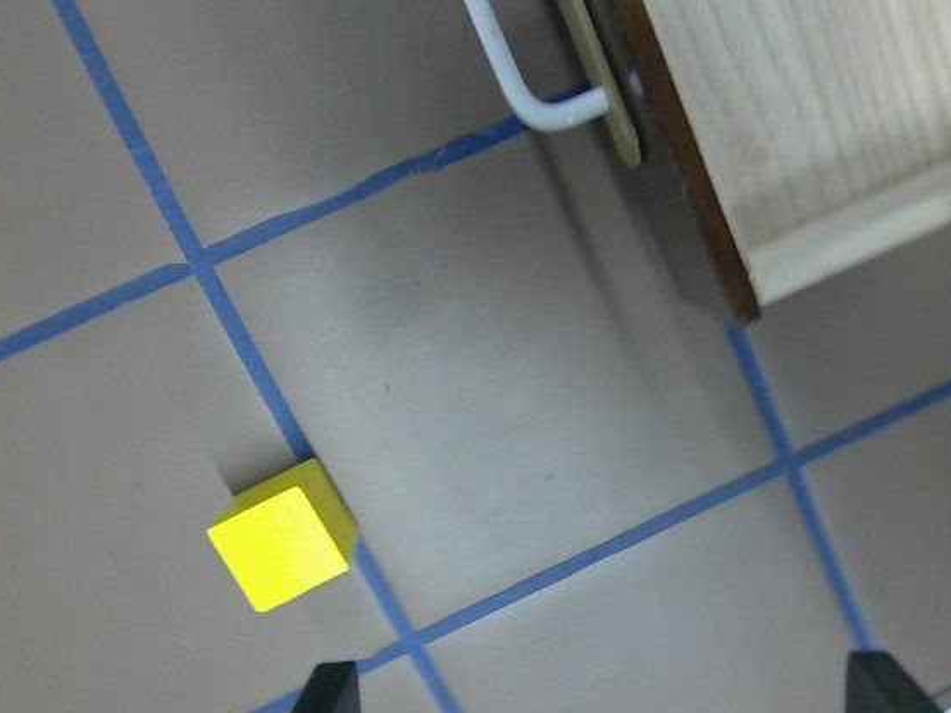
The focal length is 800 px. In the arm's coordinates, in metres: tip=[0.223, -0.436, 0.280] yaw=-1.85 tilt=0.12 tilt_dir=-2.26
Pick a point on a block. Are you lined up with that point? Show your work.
Block: pixel (283, 536)
Going straight down, the gripper lands at: (505, 412)
Offset right in the picture ≈ -0.112 m
Offset up in the picture ≈ -0.046 m
Picture right, in the arm's axes = (cos(yaw), sin(yaw)) = (cos(-1.85), sin(-1.85)) = (-0.276, -0.961)
Picture up, in the arm's axes = (-sin(yaw), cos(yaw)) = (0.961, -0.276)
Move = offset right · picture right + offset up · picture up = -0.112 · (-0.276, -0.961) + (-0.046) · (0.961, -0.276) = (-0.013, 0.120) m
Goal = tip + move = (0.223, -0.436) + (-0.013, 0.120) = (0.210, -0.316) m
Distance to move = √((-0.013)² + 0.120²) = 0.121 m
Lined up (within 0.02 m)? 0.121 ≥ 0.02, so no
